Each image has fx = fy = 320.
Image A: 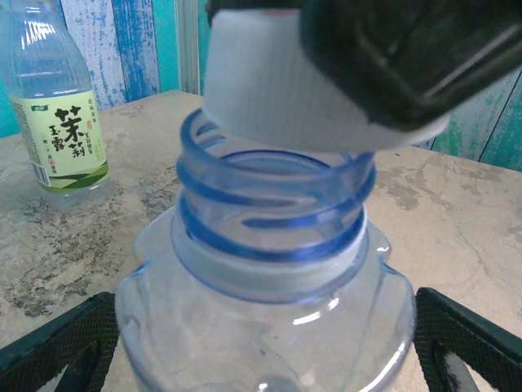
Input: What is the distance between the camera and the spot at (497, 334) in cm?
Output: It's roughly 6.6 centimeters from the lens.
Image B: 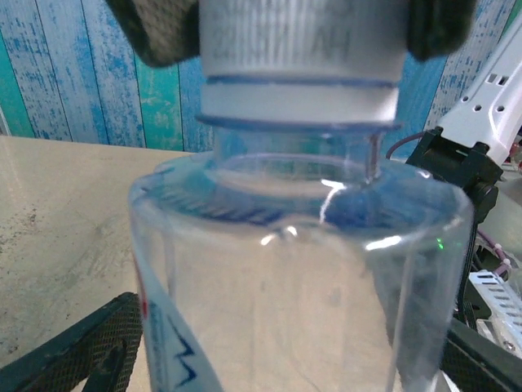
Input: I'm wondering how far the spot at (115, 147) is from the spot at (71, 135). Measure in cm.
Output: About 15.1 centimeters apart.
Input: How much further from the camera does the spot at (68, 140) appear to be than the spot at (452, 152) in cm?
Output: Looks like 36.2 centimeters.
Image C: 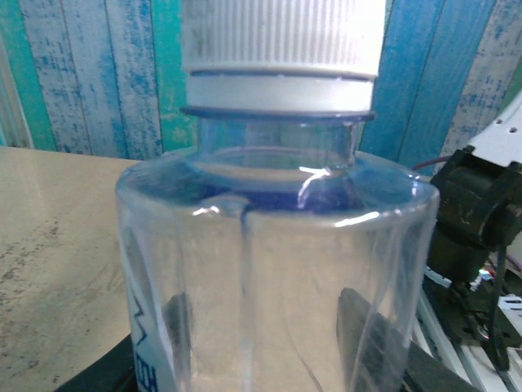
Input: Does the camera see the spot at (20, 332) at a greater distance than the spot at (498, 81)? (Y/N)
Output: N.
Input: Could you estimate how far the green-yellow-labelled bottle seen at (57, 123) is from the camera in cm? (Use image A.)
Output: Its depth is about 26.6 centimeters.
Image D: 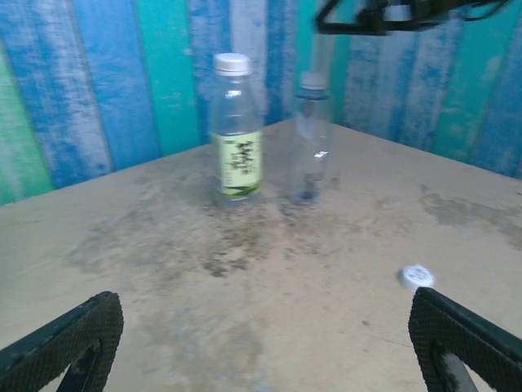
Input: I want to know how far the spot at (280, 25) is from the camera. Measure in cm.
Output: Estimated at 71.1 centimeters.
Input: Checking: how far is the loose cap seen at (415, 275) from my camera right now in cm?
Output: I'd say 33.5 centimeters.
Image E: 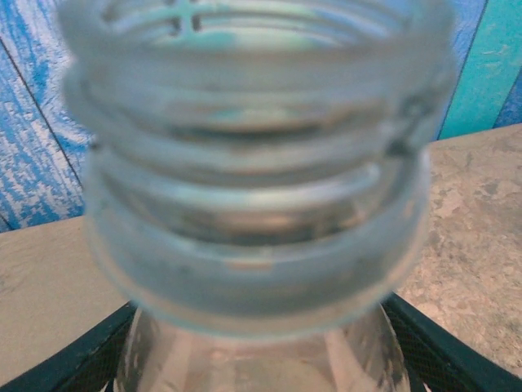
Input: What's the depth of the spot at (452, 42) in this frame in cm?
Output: Looks like 36.5 centimeters.
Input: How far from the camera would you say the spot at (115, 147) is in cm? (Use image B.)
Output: It's about 60.0 centimeters away.
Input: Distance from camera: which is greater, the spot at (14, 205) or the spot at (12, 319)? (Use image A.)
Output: The spot at (14, 205) is further away.
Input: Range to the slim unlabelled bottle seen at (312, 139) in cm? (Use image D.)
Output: Its depth is about 41.8 centimeters.
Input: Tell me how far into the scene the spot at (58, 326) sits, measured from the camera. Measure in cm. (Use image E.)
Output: Around 27.1 centimeters.
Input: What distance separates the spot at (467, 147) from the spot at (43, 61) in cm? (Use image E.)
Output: Roughly 49.3 centimeters.
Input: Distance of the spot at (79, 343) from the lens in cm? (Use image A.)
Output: I'd estimate 7.8 centimeters.
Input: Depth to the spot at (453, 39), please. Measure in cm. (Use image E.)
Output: 36.3 centimeters from the camera.
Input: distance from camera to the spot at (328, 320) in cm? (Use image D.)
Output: Approximately 30.0 centimeters.
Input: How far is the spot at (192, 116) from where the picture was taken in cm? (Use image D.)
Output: It's about 64.5 centimeters away.
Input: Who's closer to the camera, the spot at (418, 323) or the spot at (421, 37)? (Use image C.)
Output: The spot at (418, 323).
